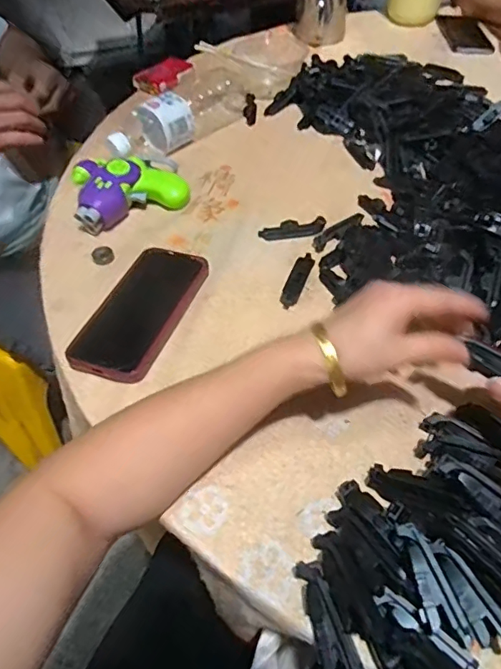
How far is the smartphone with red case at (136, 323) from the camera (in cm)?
48.8
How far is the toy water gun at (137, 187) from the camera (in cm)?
60.0
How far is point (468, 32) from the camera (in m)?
0.922
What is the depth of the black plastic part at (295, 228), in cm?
57.1
